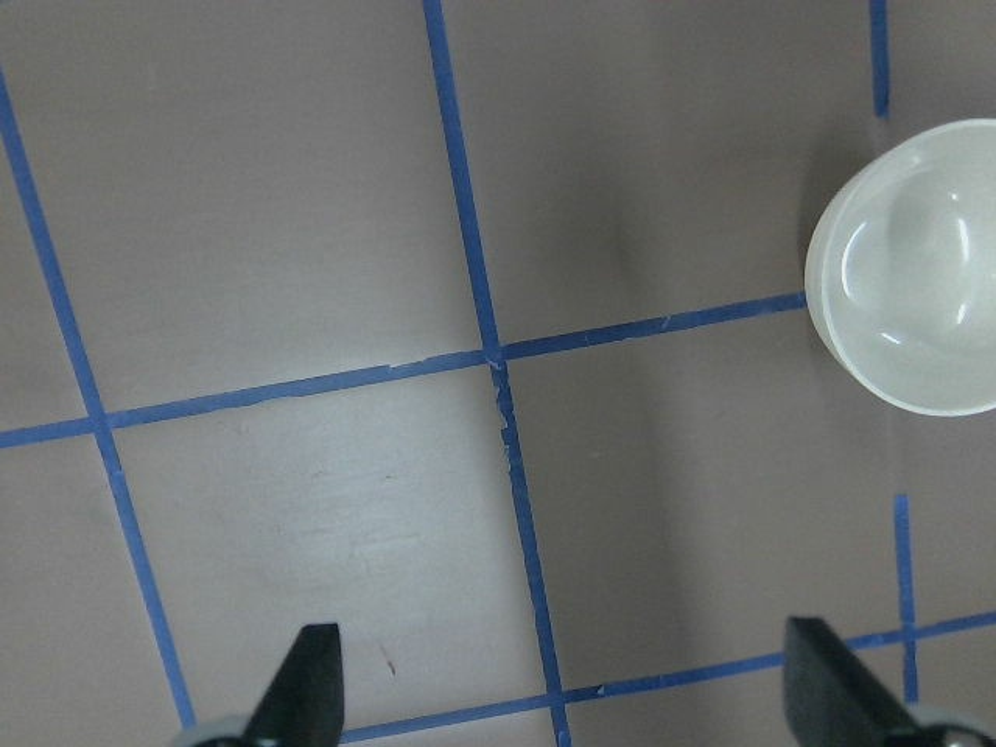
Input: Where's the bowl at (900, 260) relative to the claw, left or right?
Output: Easy: right.
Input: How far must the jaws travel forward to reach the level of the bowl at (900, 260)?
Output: About 0.282 m along the axis.
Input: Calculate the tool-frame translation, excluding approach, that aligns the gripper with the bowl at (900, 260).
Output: Shift 0.222 m to the right and 0.095 m up.
